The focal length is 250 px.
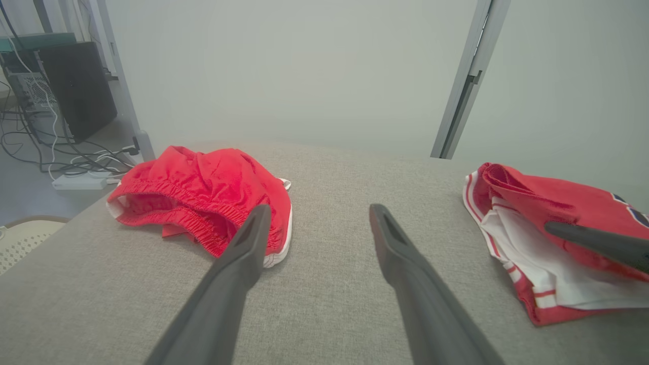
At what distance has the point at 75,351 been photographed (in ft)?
0.52

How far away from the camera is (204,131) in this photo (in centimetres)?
76.7

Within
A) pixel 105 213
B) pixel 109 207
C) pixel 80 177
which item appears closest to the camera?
pixel 109 207

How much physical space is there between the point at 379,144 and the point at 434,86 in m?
0.21

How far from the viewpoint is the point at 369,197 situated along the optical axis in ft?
1.02

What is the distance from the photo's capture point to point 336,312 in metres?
0.19

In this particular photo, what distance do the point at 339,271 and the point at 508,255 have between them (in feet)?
0.53

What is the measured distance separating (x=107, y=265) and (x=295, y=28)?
2.044 feet

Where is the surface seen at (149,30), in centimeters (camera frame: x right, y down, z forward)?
(-46.0, -43.4, 62.6)

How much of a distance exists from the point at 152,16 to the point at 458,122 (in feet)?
2.82

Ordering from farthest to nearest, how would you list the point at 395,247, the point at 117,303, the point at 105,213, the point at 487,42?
the point at 487,42 > the point at 105,213 > the point at 117,303 > the point at 395,247

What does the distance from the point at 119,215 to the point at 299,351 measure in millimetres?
220

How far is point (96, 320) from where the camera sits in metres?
0.17

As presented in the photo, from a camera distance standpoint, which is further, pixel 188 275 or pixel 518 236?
pixel 518 236

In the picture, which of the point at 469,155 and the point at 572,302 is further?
the point at 469,155

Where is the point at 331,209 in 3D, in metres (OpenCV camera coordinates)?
(0.008, 0.016, 0.285)

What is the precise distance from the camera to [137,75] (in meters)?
0.69

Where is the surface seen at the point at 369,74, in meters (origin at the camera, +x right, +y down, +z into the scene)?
(0.115, -0.313, 0.639)

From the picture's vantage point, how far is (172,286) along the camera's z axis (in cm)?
19.8

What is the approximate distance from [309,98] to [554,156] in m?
0.73

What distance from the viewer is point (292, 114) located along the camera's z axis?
0.71 metres

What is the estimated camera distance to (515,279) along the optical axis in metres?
0.20

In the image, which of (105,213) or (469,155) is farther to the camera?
(469,155)
